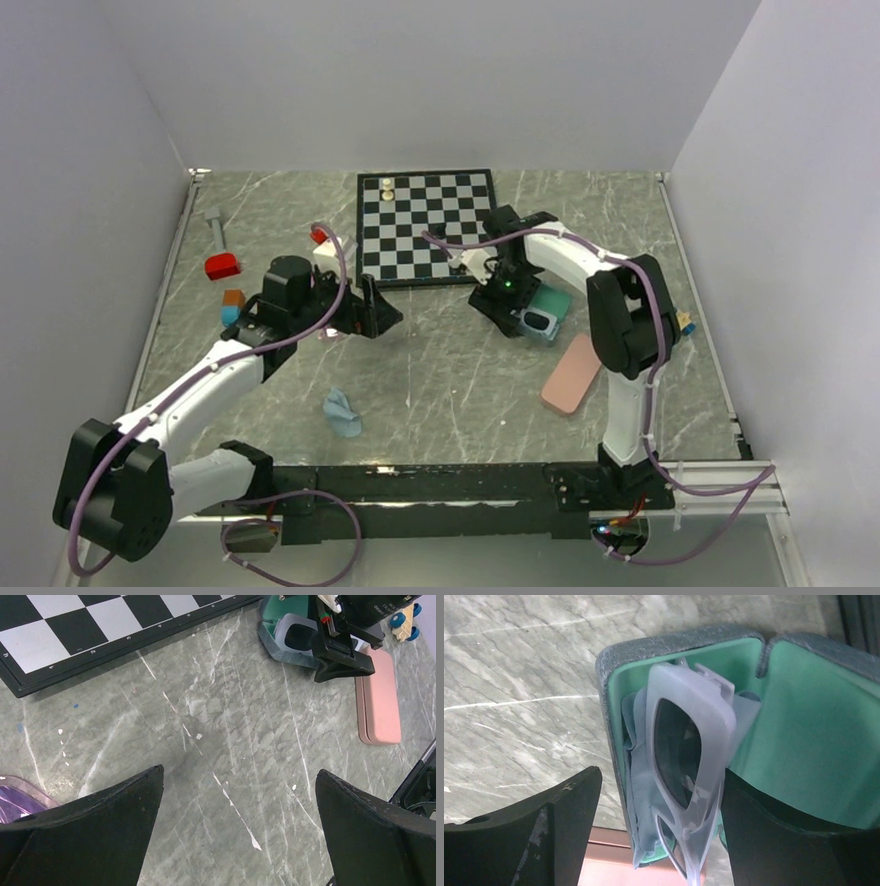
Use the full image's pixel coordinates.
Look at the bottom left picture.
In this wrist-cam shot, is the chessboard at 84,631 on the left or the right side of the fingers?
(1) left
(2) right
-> 1
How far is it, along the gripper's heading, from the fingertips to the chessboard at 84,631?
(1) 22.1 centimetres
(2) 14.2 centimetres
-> 2
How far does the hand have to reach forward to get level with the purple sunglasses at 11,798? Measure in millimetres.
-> 12 millimetres.
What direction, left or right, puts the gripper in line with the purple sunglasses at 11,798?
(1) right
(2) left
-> 2
